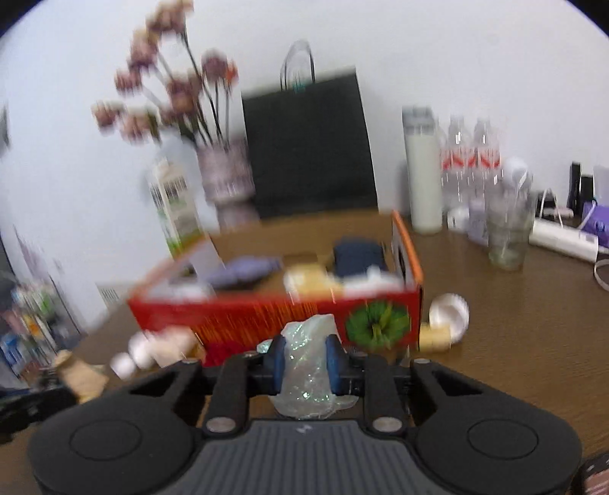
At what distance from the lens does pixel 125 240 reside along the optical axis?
88.6 centimetres

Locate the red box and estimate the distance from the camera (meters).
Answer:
(274, 316), 0.250 meters

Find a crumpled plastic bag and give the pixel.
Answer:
(307, 365)

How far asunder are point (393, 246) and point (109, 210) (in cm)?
98.2

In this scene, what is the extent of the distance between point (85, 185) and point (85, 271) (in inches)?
17.38

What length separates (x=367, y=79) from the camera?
506 mm

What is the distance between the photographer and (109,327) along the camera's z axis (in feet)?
1.243

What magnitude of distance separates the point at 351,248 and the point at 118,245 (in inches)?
37.02

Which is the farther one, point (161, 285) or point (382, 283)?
point (161, 285)

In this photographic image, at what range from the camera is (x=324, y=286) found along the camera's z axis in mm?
271

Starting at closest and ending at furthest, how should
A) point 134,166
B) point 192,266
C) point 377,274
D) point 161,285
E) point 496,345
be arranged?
point 496,345 < point 377,274 < point 161,285 < point 192,266 < point 134,166

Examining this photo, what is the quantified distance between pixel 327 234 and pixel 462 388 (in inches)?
15.01

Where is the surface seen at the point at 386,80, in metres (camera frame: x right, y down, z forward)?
(0.175, -0.425, 0.498)

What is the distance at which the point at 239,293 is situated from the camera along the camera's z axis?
376 mm

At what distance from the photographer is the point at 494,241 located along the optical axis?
1.124ft

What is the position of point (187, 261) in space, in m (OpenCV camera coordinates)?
(-0.185, -0.021, 0.413)

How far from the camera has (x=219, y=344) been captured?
281mm

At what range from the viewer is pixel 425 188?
0.464m

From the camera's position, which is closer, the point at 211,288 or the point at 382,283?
the point at 382,283
